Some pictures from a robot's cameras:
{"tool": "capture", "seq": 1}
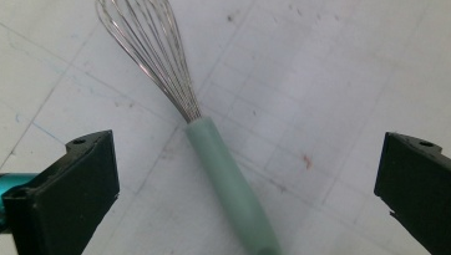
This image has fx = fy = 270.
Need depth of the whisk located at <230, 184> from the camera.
approximately 20.4 cm

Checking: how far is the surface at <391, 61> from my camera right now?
approximately 20.8 cm

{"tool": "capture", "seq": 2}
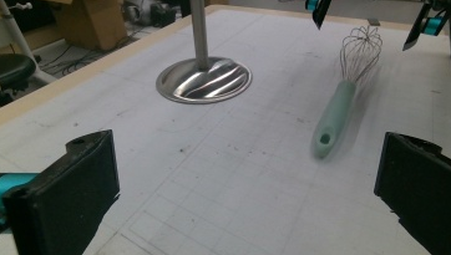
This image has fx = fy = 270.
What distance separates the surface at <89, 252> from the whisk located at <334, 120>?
approximately 26.2 cm

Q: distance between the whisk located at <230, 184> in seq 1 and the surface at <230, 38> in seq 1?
approximately 12.4 cm

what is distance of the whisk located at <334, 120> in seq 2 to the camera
approximately 29.3 cm

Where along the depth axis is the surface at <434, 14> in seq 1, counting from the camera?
approximately 21.2 cm

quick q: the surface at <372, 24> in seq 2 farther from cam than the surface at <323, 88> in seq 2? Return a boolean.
true

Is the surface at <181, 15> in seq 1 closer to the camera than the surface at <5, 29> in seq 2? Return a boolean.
true

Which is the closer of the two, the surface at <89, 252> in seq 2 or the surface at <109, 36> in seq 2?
the surface at <89, 252> in seq 2

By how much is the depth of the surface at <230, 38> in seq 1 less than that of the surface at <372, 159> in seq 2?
4.3 cm

